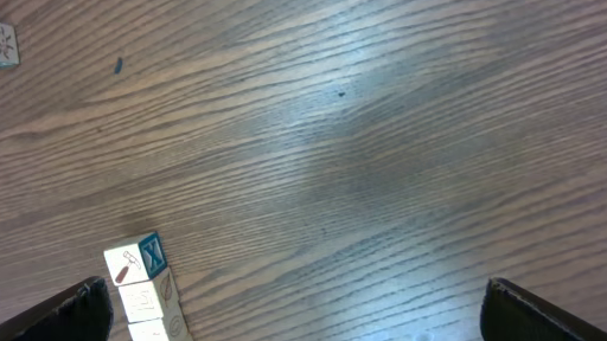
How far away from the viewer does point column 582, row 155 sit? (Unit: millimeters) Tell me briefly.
Point column 582, row 155 lies at roughly 260 millimeters from the camera.
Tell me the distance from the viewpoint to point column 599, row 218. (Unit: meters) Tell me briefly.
From the viewpoint of this photo, point column 599, row 218 is 0.266 meters away.
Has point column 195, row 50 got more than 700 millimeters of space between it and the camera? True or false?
false
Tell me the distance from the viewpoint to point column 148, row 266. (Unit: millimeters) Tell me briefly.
Point column 148, row 266 appears at a camera distance of 293 millimeters.
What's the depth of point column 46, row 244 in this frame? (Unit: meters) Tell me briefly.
Point column 46, row 244 has a depth from the camera of 0.331 meters.
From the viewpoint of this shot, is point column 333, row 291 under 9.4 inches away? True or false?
false
